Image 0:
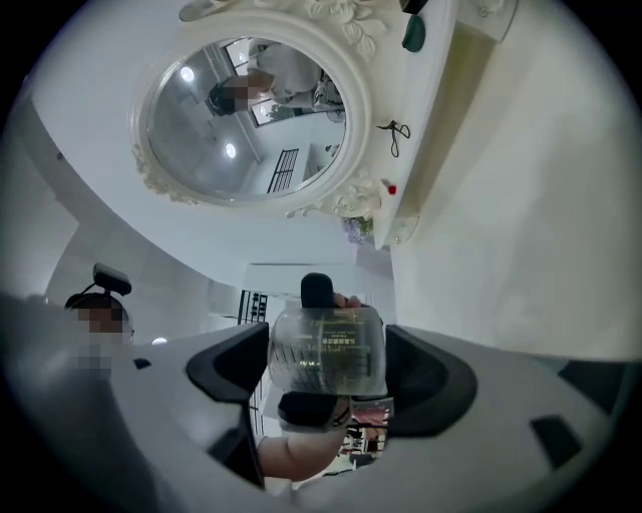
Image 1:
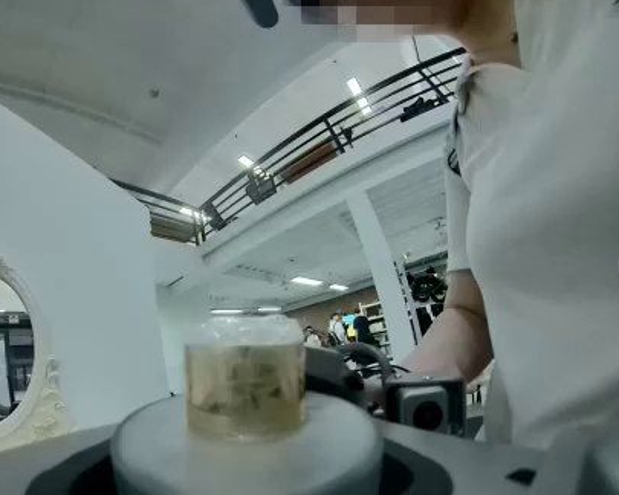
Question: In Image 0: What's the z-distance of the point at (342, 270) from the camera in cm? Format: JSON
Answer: {"answer_cm": 119.2}

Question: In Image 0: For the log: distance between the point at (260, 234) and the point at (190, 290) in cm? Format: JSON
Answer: {"answer_cm": 375.8}

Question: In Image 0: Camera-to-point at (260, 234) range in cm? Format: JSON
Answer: {"answer_cm": 78.8}

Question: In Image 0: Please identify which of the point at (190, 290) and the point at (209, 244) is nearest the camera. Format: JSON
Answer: {"answer": "point at (209, 244)"}

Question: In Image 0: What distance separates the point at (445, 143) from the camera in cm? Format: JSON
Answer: {"answer_cm": 19.2}

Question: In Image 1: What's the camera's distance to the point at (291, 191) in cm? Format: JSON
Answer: {"answer_cm": 299.5}

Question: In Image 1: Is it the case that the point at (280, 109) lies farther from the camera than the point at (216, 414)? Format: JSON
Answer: {"answer": true}

